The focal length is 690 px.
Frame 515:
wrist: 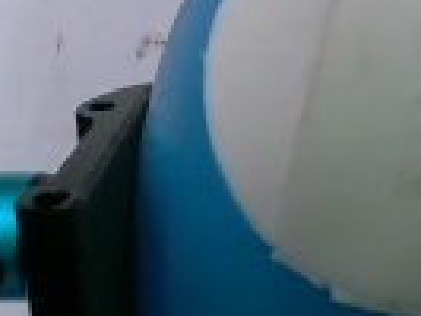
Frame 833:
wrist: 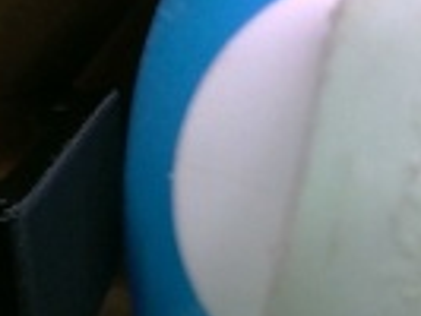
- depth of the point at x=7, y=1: 13 centimeters.
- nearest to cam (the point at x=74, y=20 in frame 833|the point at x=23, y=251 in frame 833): The point at x=23, y=251 in frame 833.
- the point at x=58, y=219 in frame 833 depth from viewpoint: 8 centimeters.
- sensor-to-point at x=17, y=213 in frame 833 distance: 7 centimeters.
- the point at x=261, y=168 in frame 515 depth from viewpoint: 7 centimeters.
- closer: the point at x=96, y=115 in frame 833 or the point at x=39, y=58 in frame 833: The point at x=96, y=115 in frame 833.
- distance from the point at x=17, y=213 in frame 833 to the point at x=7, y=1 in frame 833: 7 centimeters.
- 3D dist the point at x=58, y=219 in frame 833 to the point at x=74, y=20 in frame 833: 11 centimeters.
